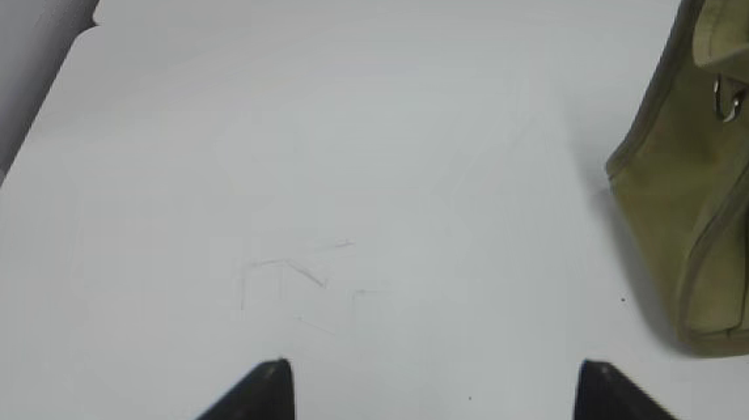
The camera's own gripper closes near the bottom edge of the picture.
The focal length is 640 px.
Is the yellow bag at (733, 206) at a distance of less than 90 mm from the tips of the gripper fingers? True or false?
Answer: False.
